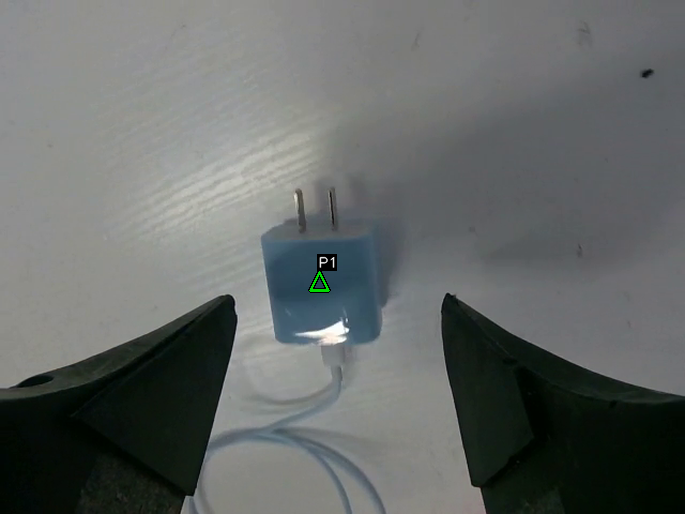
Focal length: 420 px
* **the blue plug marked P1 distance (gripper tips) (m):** 0.01
